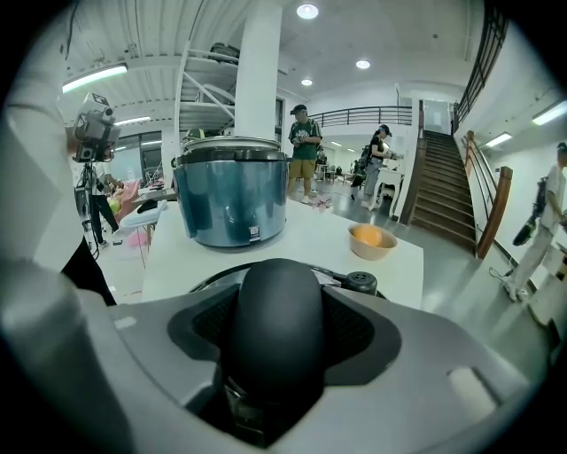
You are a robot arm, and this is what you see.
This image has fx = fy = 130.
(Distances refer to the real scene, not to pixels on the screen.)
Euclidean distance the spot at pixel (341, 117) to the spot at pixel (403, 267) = 7.442 metres
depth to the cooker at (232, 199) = 0.212 metres
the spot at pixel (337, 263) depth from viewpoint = 0.256 metres
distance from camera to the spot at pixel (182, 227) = 0.372 metres
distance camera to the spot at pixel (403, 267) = 0.231 metres
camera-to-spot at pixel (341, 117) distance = 5.073 metres
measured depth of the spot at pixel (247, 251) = 0.286 metres
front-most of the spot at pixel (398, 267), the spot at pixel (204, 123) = The spot at pixel (398, 267)
